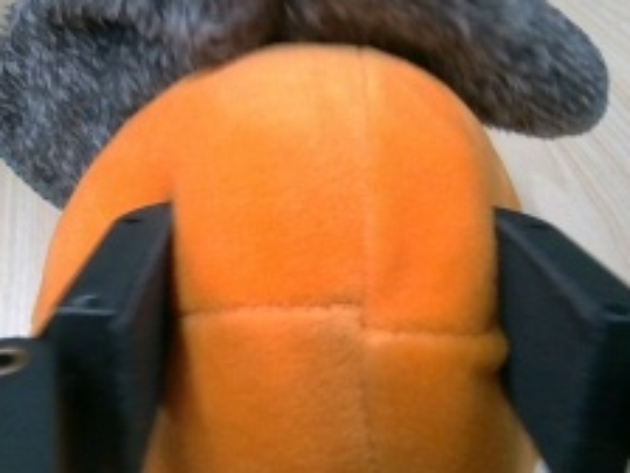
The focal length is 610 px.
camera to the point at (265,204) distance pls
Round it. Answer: 0.08 m.
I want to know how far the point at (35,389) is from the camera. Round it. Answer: 0.06 m.
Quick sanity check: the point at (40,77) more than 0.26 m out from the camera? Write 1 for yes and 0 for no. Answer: 0
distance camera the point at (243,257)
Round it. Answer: 0.08 m.
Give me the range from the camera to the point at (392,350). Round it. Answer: 0.08 m.
